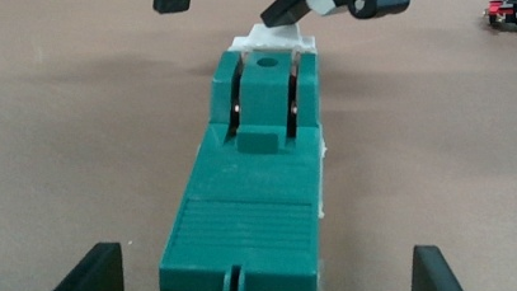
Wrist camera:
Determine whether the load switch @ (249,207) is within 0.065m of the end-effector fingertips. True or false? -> true
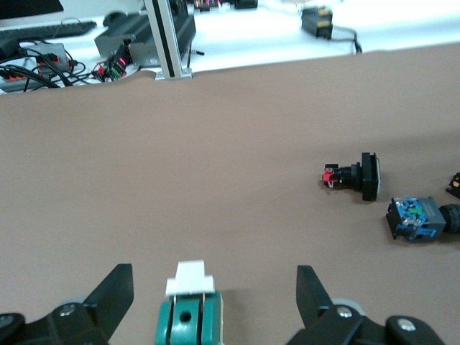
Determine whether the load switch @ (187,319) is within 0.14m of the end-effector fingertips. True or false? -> true
